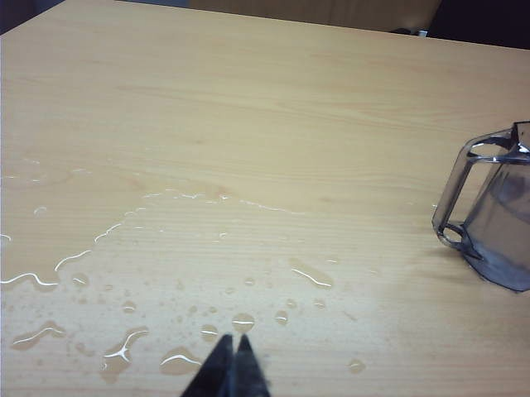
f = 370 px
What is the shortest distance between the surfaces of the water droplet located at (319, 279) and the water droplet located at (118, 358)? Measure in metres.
0.10 meters

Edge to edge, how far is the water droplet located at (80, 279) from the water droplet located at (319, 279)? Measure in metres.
0.13 meters

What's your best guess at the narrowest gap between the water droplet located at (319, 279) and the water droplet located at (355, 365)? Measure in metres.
0.05 meters

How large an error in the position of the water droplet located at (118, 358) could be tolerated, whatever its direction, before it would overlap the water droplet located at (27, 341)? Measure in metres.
0.03 meters

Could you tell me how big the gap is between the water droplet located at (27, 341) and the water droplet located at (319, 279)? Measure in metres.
0.15 meters

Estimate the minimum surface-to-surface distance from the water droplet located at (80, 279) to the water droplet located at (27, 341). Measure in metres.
0.03 meters

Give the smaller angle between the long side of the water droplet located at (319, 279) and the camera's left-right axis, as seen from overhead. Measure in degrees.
39 degrees

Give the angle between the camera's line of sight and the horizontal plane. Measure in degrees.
38 degrees

